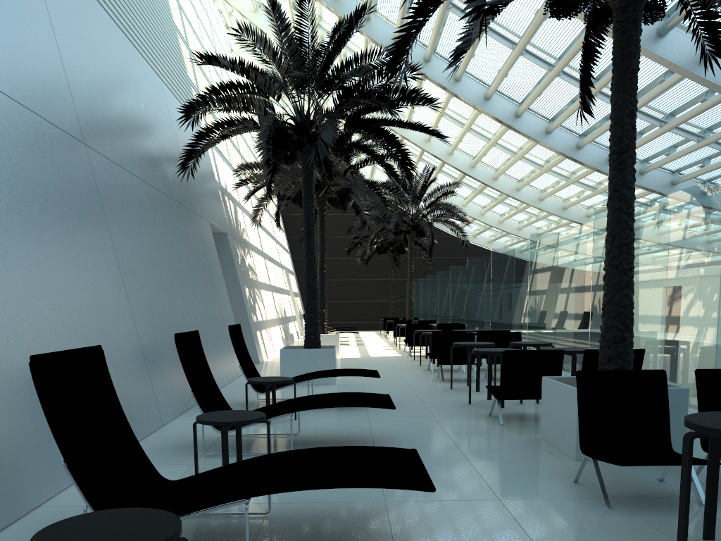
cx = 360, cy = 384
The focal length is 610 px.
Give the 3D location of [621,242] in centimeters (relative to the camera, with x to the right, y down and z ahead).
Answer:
(243, -132, 572)

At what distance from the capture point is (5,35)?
5.51 meters

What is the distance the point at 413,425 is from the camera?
7168 millimetres

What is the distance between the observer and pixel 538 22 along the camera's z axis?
12222 millimetres

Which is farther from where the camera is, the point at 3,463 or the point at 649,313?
the point at 649,313

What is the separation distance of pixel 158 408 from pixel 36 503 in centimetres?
300

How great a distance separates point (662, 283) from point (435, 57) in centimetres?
1209

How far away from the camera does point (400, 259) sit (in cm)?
3566

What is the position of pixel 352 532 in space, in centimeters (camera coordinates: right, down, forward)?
(-5, 91, 379)

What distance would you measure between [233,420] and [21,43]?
14.1 ft

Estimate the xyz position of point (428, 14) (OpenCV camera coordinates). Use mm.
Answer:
(681, -3709, 6151)

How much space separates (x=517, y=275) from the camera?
1347cm

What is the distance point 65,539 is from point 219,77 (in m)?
21.9

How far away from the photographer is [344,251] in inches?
1310

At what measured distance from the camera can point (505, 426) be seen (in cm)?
708

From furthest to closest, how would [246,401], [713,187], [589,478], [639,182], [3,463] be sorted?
[639,182] → [246,401] → [713,187] → [589,478] → [3,463]

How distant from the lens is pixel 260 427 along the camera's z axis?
7.12m

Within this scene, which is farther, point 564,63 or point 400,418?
point 564,63

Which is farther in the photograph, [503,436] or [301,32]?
[301,32]

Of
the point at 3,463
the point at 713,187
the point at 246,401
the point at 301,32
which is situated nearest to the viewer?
the point at 3,463

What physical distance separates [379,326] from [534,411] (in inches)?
1114

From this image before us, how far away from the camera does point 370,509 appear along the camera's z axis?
4.21 meters

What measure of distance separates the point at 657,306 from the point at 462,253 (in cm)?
2919
